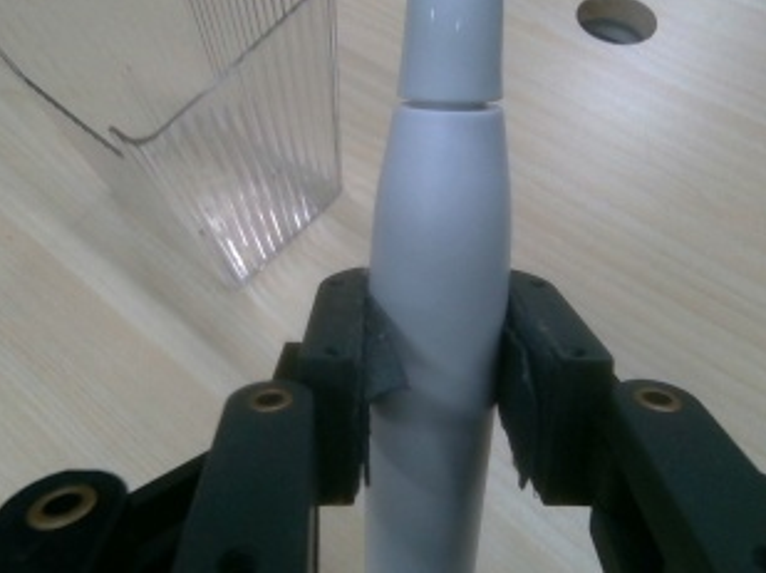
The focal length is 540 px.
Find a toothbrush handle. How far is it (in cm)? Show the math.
Position in the image: (440, 244)
Endpoints: (370, 274), (509, 276)
Size in the image = sqrt((509 - 370)^2 + (276 - 274)^2) = 139 px
True size: about 2.3 cm
Depth = focal length * true size / size in the image = 540 * 2.3 / 139 = 8.9 cm
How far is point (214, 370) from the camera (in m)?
0.24
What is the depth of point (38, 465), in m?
0.22
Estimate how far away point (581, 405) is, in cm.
7.4
